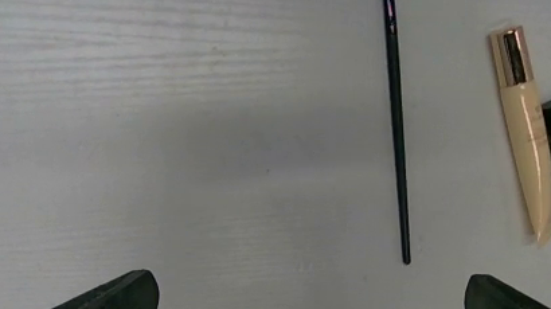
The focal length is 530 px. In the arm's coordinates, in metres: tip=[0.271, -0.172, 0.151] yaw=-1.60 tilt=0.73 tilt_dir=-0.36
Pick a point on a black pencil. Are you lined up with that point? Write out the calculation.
Black pencil: pixel (394, 70)
Going straight down, the gripper lands at: (249, 207)
Error right in the picture ≈ 0.076 m
Error up in the picture ≈ 0.070 m
Picture right, in the arm's axes = (cos(yaw), sin(yaw)) = (cos(-1.60), sin(-1.60)) = (-0.029, -1.000)
Picture up, in the arm's axes = (-sin(yaw), cos(yaw)) = (1.000, -0.029)
Move = error right × picture right + error up × picture up = 0.076 × (-0.029, -1.000) + 0.070 × (1.000, -0.029) = (0.068, -0.078) m
Target = tip + move = (0.271, -0.172) + (0.068, -0.078) = (0.339, -0.250) m
Length of the move = √(0.068² + (-0.078)²) = 0.103 m
Lined up (within 0.02 m)? 0.103 ≥ 0.02, so no
